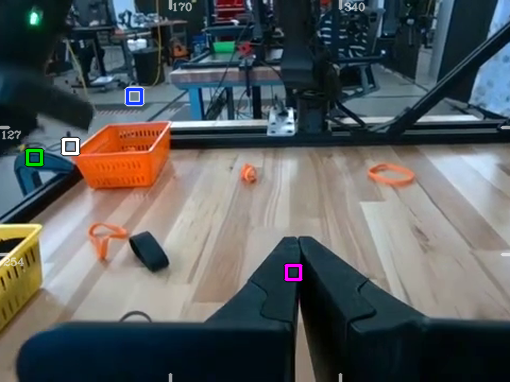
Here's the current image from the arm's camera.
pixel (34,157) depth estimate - 0.519 m
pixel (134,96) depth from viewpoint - 4.725 m
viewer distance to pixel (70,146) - 3.399 m
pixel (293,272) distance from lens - 0.078 m
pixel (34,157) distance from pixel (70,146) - 3.251 m
